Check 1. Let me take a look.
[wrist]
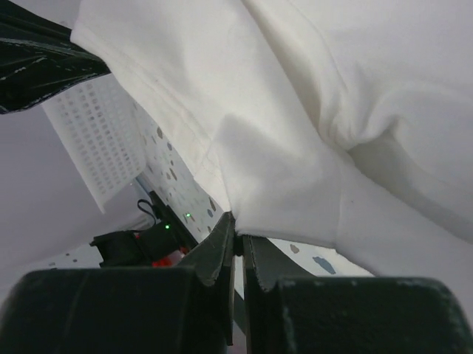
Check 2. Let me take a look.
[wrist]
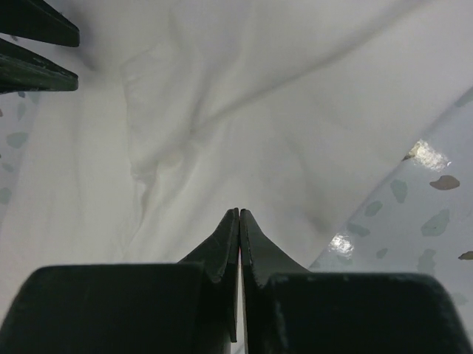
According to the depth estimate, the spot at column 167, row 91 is 18.3 cm from the camera.
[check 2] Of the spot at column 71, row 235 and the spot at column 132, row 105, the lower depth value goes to the spot at column 132, row 105.
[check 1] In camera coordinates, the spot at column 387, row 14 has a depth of 9.4 cm.
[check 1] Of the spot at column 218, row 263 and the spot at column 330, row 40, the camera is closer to the spot at column 218, row 263.
